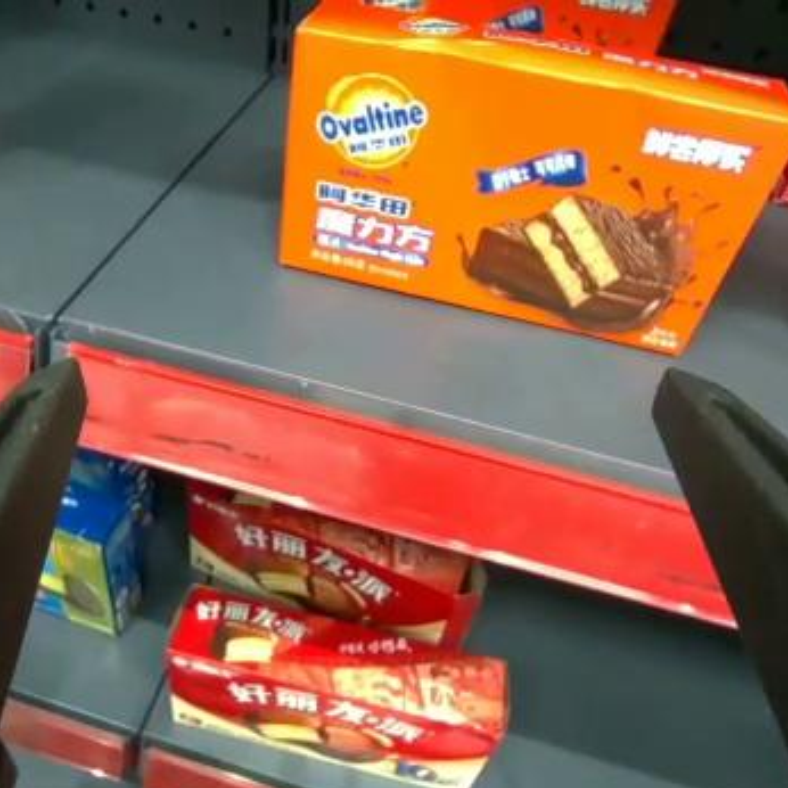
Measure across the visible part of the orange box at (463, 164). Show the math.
Real size ≈ 17.7 cm
Edge pixels: (290, 130), (753, 222)
Apparent size = sqrt((753 - 290)^2 + (222 - 130)^2) = 472 px
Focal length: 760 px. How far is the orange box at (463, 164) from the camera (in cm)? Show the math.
Distance = focal length * real size / apparent size = 760 * 17.7 / 472 = 28.5 cm
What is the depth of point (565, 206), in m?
0.290
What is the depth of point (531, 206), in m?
0.293
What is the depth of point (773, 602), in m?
0.093
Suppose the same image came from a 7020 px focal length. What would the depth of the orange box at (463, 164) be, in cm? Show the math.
Distance = focal length * real size / apparent size = 7020 * 17.7 / 472 = 263.2 cm
